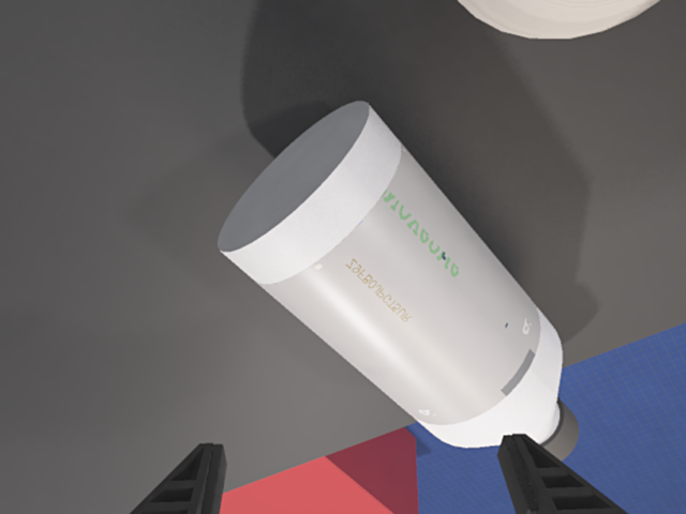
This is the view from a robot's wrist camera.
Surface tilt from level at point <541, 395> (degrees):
41
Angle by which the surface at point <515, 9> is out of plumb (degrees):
40
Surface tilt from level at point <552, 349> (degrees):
72
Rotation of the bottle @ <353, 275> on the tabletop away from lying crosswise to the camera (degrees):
49
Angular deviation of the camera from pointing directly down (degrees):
37
